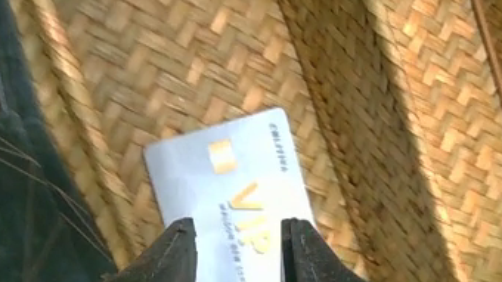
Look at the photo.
Depth to the pale silvery credit card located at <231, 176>, please. In millimetres, please.

approx. 210 mm

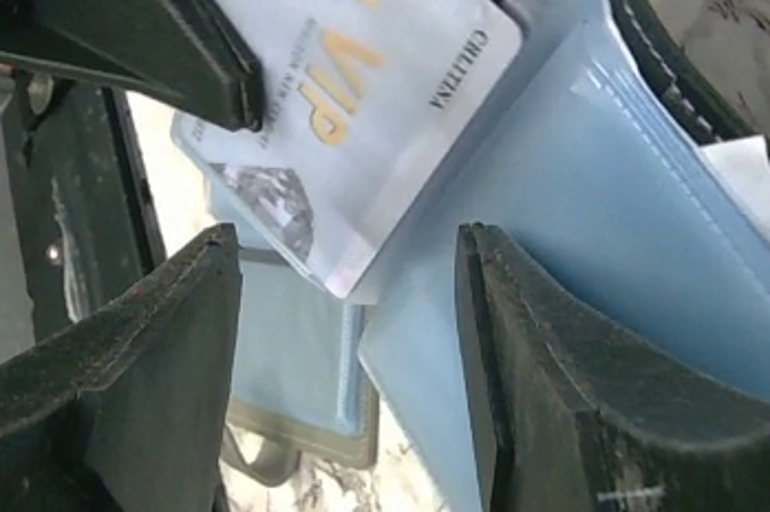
Depth to the pale silvery credit card, please. In millimetres, please.

approx. 139 mm

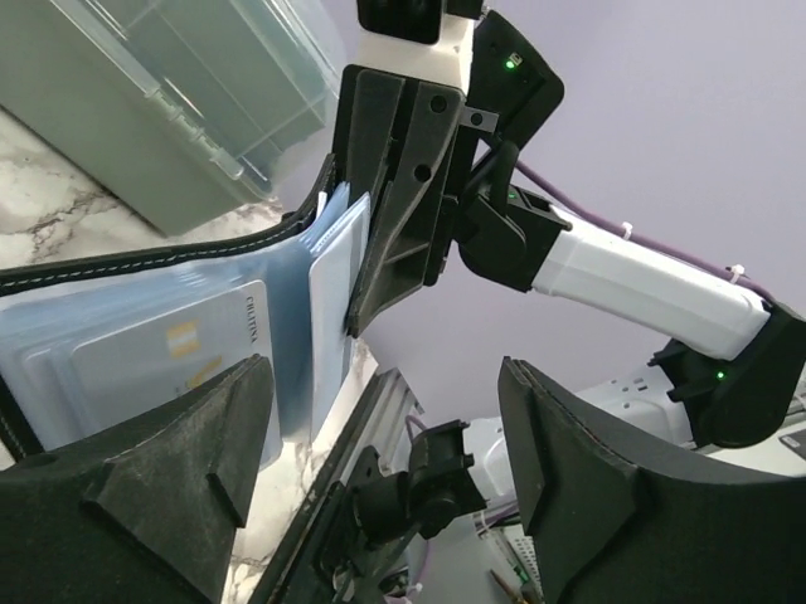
Depth to the silvery credit card located at <141, 365>, please. In millimetres, please.

approx. 140 mm

